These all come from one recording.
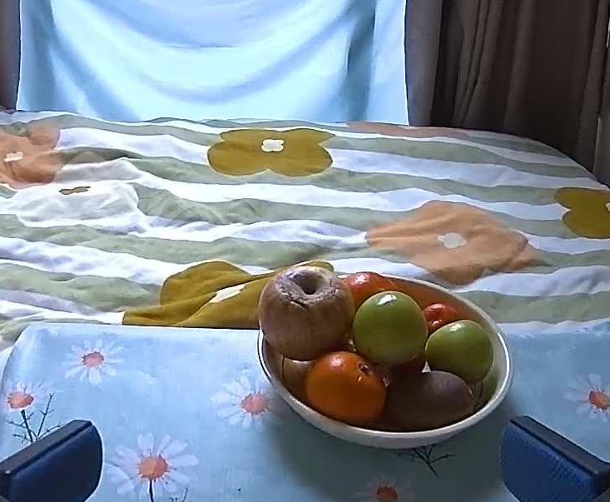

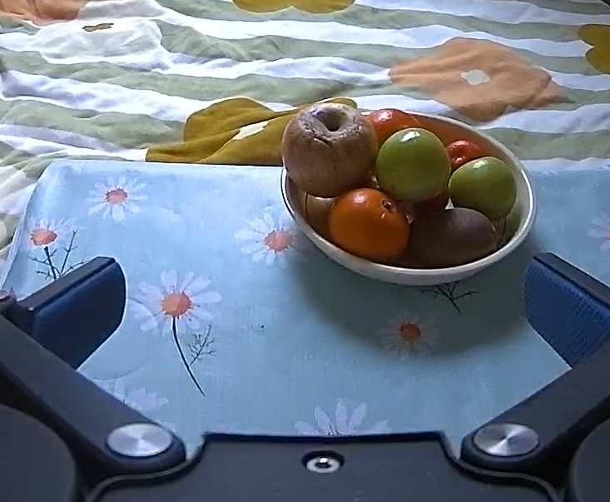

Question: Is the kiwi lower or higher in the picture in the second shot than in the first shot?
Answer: Higher.

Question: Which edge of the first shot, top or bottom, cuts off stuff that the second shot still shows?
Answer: Bottom.

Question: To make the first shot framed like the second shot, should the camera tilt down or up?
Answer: Down.

